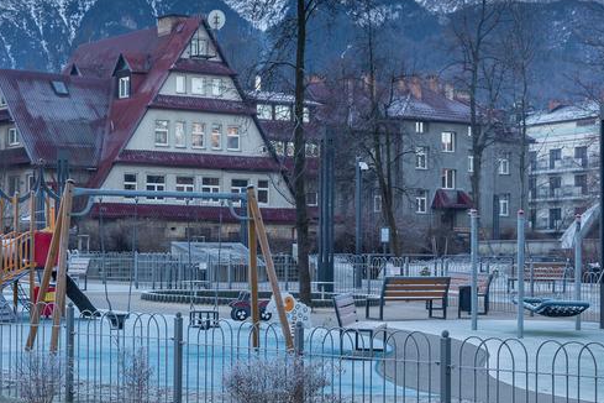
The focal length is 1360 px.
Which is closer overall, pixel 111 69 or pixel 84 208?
pixel 84 208

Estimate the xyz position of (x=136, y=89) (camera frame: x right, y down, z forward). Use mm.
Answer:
(-7921, -5363, 64803)

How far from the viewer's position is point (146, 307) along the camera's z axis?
1124 inches

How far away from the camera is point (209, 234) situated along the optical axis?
61.6 meters

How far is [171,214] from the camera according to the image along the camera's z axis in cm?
5971

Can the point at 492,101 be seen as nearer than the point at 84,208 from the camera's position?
No

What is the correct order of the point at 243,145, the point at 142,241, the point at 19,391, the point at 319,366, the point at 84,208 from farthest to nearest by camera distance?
the point at 243,145 → the point at 142,241 → the point at 84,208 → the point at 19,391 → the point at 319,366

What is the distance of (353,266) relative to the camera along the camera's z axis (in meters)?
40.6

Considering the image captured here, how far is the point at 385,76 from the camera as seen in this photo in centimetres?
5895

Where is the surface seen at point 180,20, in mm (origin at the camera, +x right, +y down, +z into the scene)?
(-5917, -8839, 66377)

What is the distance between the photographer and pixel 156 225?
2250 inches

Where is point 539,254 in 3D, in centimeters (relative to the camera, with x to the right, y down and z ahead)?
(1015, 228, 5948)

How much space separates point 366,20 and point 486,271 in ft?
31.3

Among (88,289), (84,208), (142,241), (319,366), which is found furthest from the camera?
(142,241)

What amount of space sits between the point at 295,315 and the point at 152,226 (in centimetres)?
3604

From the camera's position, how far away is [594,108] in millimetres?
64044

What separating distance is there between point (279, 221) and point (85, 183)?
9088mm

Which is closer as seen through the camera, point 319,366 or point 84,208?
point 319,366

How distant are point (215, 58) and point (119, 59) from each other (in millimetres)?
4701

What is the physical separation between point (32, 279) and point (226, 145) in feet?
136

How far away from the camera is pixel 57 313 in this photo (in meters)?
15.8

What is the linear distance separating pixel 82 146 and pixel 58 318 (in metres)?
47.7

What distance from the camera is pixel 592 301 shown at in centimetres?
3343
